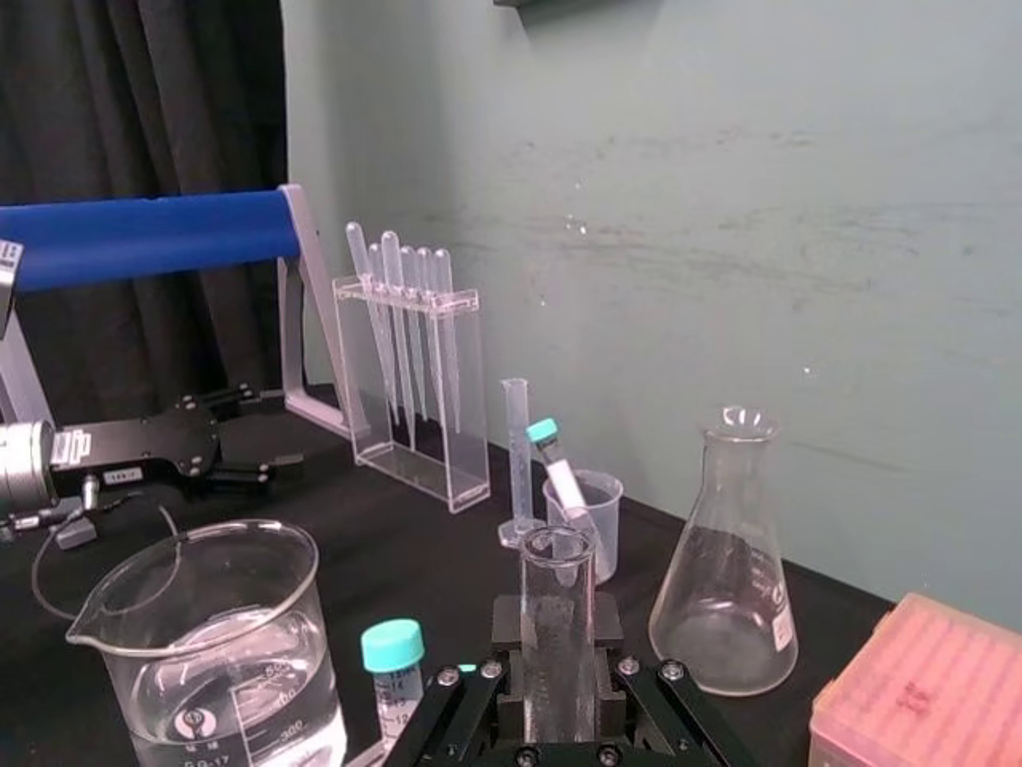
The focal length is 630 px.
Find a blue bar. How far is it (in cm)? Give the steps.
Location: (80, 243)
Edges: (146, 201), (151, 276)
Apparent size = √((151 - 146)² + (276 - 201)²) = 75 px
Physical size ≈ 7.1 cm
Distance from the camera = focal length · physical size / apparent size = 630 · 7.1 / 75 = 59.6 cm
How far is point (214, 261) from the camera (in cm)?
63.1
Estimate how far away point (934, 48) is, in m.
0.533
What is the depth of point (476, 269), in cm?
109.2
